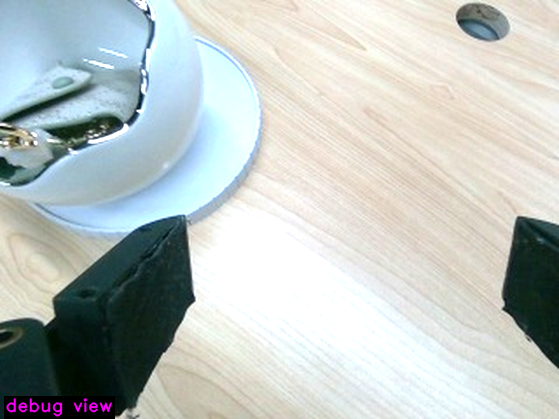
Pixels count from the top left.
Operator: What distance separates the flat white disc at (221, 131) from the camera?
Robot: 26.3 cm
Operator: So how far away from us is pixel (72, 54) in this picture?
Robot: 25.6 cm
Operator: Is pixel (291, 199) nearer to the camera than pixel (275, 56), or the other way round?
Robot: pixel (291, 199)
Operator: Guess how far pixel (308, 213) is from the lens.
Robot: 25.2 cm
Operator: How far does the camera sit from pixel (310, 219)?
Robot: 25.0 cm
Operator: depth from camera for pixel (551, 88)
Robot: 29.6 cm
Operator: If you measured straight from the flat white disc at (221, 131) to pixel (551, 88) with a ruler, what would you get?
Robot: 27.3 cm
